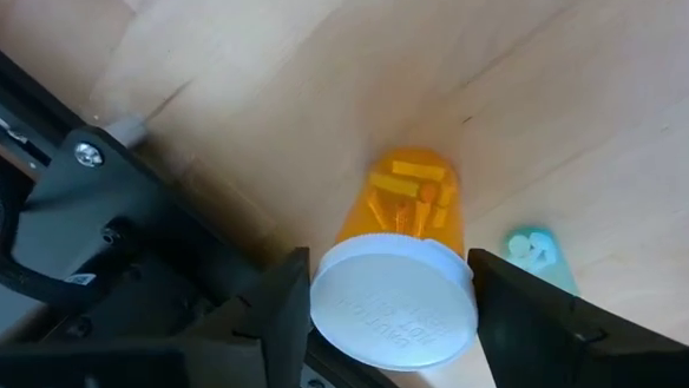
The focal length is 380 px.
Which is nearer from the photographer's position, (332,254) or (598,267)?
(332,254)

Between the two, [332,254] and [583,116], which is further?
[583,116]

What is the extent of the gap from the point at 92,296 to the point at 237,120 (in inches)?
3.26

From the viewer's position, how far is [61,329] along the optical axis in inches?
4.95

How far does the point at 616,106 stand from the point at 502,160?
1.57 inches

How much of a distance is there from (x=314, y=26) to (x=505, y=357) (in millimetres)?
115

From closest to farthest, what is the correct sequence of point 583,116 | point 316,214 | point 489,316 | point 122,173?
1. point 489,316
2. point 583,116
3. point 122,173
4. point 316,214

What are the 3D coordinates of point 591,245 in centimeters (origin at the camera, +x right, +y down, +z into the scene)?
(10.2, 2.1, 15.2)

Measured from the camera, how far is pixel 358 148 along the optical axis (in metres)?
0.152

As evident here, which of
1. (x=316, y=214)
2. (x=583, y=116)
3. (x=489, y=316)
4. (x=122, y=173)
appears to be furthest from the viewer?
(x=316, y=214)

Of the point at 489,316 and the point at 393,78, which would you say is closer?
the point at 489,316

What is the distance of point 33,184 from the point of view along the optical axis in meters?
0.184

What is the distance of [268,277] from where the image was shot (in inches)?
3.31

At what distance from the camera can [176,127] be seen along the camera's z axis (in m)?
0.164

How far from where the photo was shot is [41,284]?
13.7 centimetres

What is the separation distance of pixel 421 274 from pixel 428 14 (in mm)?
83

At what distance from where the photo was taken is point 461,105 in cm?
13.5

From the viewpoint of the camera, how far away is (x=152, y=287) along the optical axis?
0.147 metres

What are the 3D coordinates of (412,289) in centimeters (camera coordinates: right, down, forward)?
(1.7, 2.4, 9.5)

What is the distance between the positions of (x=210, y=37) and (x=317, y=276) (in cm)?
10.0

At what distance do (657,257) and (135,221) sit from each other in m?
0.215

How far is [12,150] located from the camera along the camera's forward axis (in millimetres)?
161

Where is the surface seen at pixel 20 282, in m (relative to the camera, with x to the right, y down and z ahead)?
(-0.112, 0.031, 0.134)
